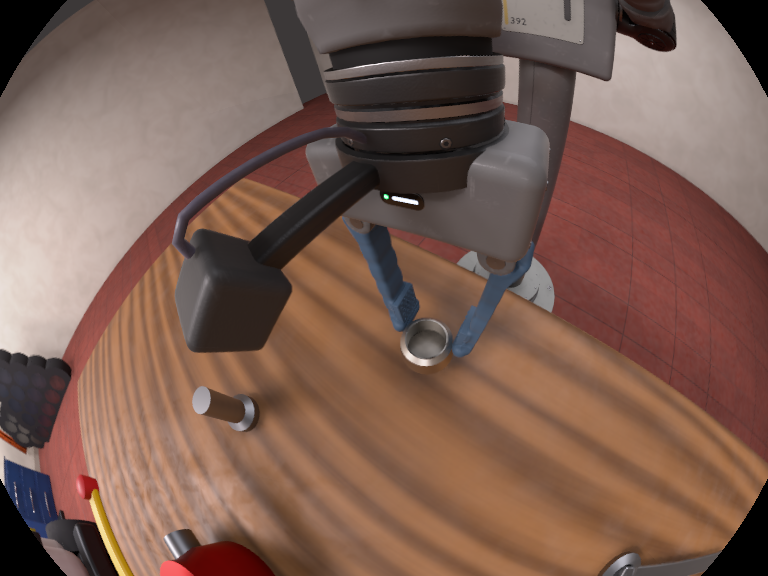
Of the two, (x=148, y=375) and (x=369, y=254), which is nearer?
(x=369, y=254)

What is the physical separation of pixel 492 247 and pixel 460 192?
2.4 centimetres

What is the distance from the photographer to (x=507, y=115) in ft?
7.957

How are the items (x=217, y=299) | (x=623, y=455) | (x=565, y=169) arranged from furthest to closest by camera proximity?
(x=565, y=169), (x=623, y=455), (x=217, y=299)

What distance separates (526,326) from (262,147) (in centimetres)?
415.9

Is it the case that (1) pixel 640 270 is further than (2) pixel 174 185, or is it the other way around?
(2) pixel 174 185

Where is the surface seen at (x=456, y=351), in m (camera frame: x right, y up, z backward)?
(0.059, -0.051, -0.199)

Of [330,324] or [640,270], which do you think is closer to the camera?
[330,324]

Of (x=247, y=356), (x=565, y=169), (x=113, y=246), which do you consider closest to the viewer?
(x=247, y=356)

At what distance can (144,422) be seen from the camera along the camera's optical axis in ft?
0.803

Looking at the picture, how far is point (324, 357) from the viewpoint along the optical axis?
26.6 cm

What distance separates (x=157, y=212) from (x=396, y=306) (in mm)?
4835

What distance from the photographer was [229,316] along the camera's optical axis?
50 mm

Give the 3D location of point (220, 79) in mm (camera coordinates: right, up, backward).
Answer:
(-2686, 3425, -2639)

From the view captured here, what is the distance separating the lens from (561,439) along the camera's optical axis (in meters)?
0.170

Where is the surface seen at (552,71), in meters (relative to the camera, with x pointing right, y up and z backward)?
(0.375, 0.482, -0.341)

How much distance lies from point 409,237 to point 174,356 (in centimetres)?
136.5

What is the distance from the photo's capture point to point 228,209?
0.509m

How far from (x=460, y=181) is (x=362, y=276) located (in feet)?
0.823

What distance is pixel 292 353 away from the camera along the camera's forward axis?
27.5 centimetres

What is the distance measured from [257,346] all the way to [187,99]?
4876 mm

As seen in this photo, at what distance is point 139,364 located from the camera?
31.1 centimetres

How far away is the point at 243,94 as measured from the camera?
122.65 inches
